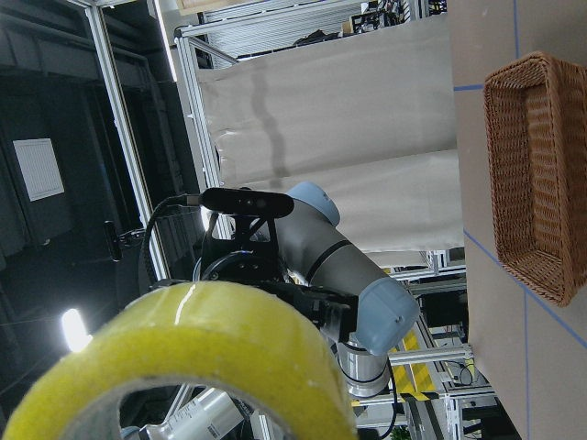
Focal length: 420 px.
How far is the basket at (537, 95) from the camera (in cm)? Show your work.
Real size: about 34.6 cm
Edge pixels: (535, 52), (535, 291)
Apparent size = 291 - 52 = 239 px
Distance from the camera = focal length * real size / apparent size = 420 * 34.6 / 239 = 60.8 cm
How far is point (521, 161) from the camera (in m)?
0.734
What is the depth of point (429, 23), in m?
1.601
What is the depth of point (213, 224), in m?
0.392
